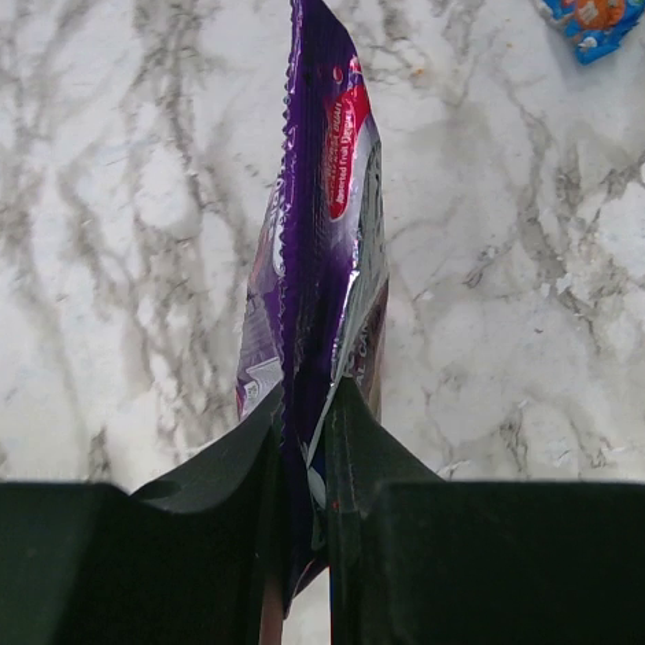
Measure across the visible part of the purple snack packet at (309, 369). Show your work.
Actual span: about 12.7 cm
Endpoints: (290, 599), (338, 20)
Span in pixels = sqrt((338 - 290)^2 + (599 - 20)^2) = 581 px
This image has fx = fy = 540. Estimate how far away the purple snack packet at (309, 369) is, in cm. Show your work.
Distance from the camera = focal length * actual span / span in pixels = 540 * 12.7 / 581 = 11.8 cm
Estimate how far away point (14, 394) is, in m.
0.385
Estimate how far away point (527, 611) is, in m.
0.029
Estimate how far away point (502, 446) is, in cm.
29.9
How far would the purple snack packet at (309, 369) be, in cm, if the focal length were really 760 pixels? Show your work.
Distance from the camera = focal length * actual span / span in pixels = 760 * 12.7 / 581 = 16.6 cm
